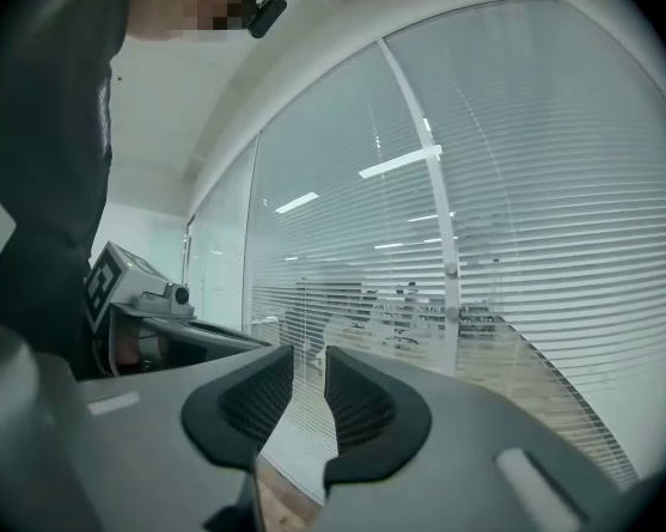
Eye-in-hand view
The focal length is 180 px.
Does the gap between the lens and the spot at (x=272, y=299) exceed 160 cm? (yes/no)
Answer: no
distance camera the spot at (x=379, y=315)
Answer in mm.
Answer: Maybe 479 mm.
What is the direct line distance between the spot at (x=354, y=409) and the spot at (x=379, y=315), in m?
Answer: Around 0.426 m, point to point.
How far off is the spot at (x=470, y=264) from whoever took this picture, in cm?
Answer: 34.6 cm.
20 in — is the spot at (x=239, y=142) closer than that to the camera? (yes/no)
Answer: no
